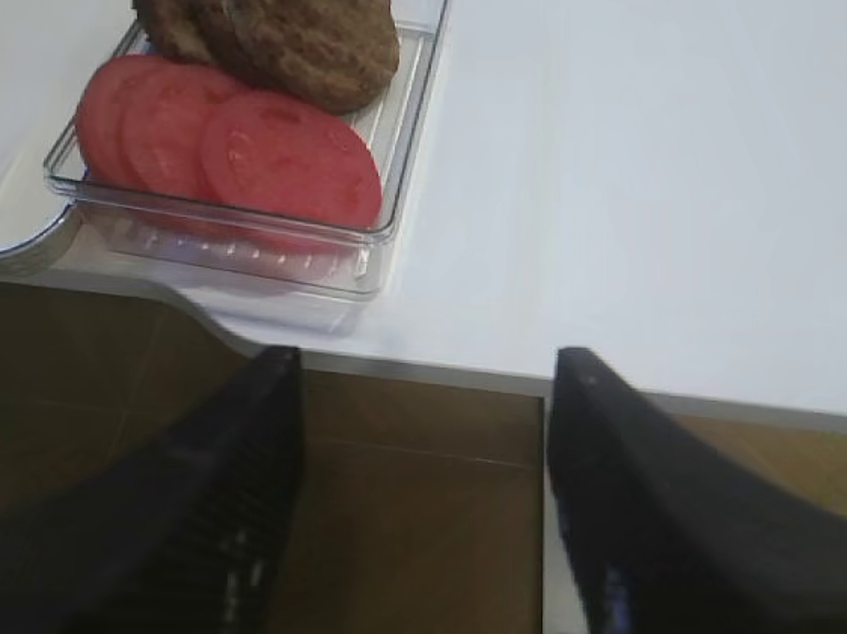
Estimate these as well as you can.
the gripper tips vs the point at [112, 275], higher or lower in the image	lower
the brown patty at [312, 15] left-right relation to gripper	left
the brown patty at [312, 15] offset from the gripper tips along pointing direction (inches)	10.2
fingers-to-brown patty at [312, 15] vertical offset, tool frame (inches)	up 1.7
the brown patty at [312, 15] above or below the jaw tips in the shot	above
